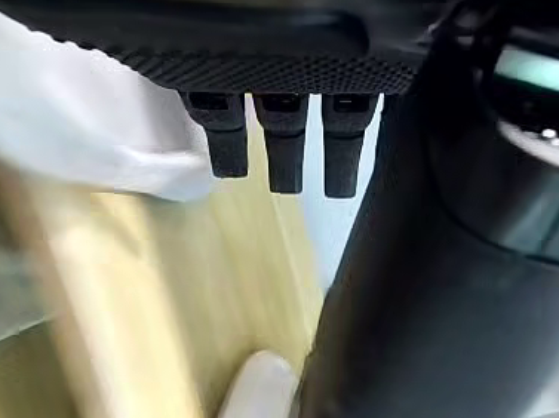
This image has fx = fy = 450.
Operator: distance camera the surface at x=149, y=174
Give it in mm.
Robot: 205 millimeters.
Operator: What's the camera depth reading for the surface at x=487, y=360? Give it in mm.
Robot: 63 millimeters.
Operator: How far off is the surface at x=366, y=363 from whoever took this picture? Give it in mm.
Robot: 72 millimeters.
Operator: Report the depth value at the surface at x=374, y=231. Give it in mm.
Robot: 64 millimeters.
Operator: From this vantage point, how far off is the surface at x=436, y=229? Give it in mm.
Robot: 55 millimeters.
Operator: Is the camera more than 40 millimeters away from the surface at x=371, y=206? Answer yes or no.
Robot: Yes.
